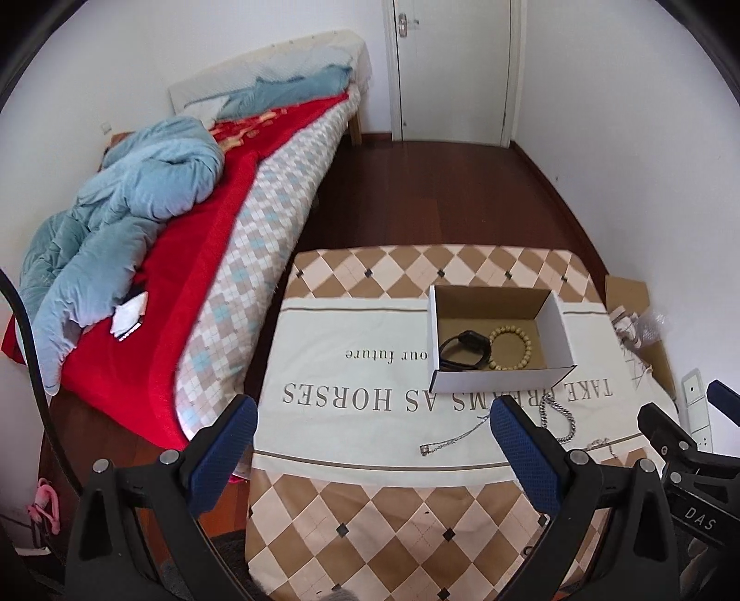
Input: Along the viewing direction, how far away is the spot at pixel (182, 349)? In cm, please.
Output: The camera is 36.5 cm from the spot at pixel (182, 349).
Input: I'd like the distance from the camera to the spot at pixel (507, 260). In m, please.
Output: 0.470 m, roughly.
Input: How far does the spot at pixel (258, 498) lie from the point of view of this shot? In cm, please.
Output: That's 27.6 cm.
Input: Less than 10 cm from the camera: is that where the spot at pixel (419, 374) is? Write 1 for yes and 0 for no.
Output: 0
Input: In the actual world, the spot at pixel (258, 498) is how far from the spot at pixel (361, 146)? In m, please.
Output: They're about 2.166 m apart.
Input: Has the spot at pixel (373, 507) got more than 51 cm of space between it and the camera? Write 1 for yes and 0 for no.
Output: 0
